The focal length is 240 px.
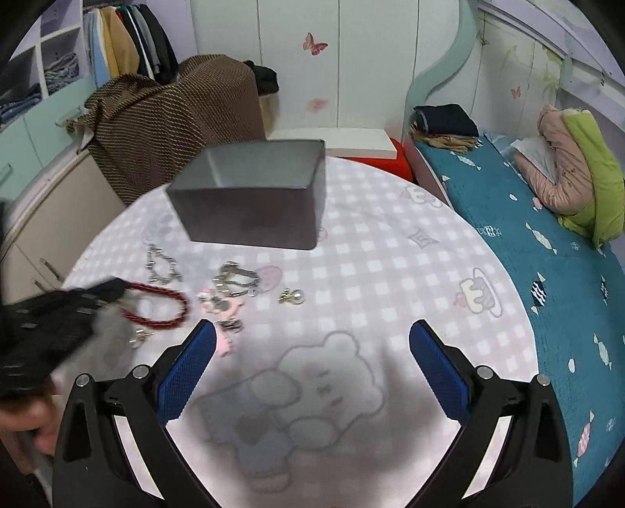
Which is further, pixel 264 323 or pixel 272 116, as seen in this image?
pixel 272 116

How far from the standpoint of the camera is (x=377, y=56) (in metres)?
0.87

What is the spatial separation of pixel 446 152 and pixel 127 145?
1.27m

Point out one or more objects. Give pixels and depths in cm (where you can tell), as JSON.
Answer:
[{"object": "small gold earring", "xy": [291, 297], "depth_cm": 19.0}, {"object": "grey open box", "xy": [254, 195], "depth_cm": 18.0}, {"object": "pink checked cloth", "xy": [391, 274], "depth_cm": 19.9}, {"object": "teal blanket", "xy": [547, 254]}, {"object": "silver chain bracelet", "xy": [160, 264]}]

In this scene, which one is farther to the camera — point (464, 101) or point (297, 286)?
point (464, 101)

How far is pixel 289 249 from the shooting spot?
22.4 cm

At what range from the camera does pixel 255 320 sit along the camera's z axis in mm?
178

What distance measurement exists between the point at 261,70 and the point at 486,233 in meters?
1.09

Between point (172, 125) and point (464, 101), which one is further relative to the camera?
point (464, 101)

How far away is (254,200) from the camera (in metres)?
0.18

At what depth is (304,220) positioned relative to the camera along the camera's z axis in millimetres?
194

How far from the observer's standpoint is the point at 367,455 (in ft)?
0.35

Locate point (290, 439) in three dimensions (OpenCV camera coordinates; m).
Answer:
(-0.014, 0.117, 0.119)

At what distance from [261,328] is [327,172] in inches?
8.53

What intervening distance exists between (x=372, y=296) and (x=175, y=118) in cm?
63.2

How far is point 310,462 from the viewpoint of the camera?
10.8cm

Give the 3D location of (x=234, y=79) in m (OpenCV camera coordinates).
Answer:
(-0.267, -0.603, 0.642)

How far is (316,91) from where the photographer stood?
105.8 cm
